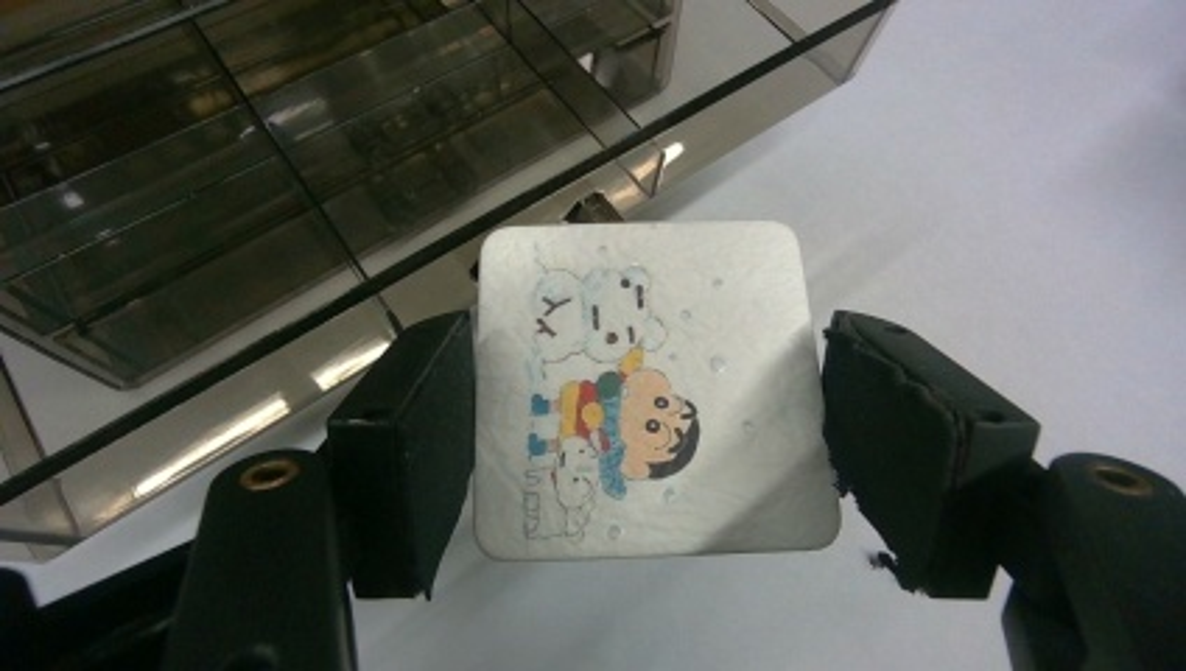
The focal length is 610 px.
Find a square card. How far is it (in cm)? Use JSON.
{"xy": [653, 454], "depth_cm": 8.6}
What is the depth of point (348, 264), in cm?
21.8
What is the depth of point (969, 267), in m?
0.231
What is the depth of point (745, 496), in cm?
8.5
